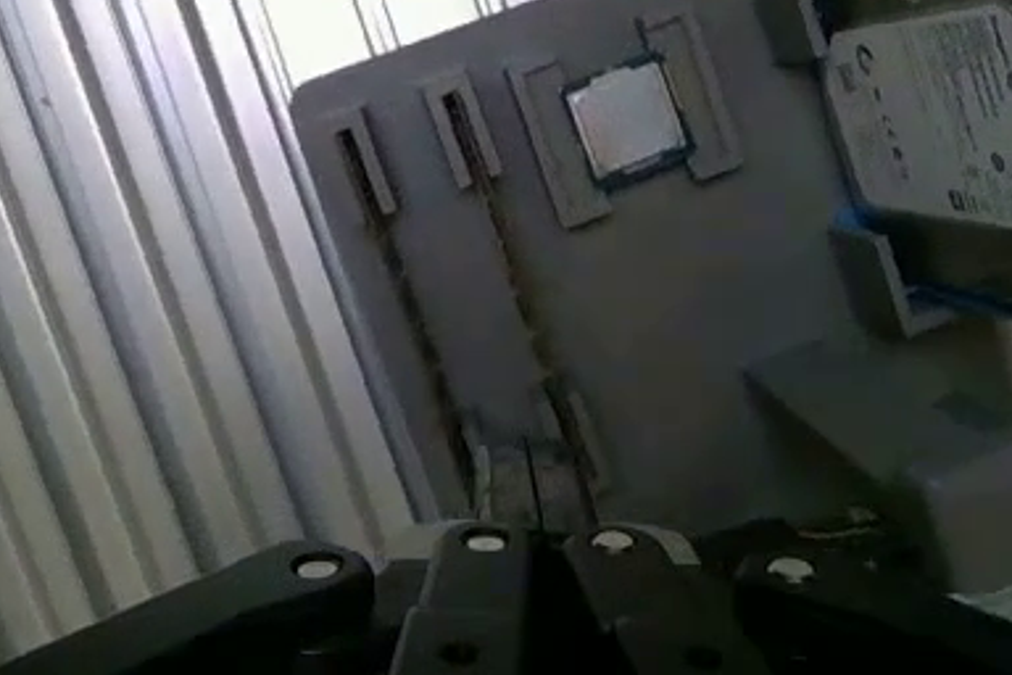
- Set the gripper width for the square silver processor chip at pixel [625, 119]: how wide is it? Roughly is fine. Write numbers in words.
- Three centimetres
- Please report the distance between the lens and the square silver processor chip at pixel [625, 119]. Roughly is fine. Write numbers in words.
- Thirty-four centimetres
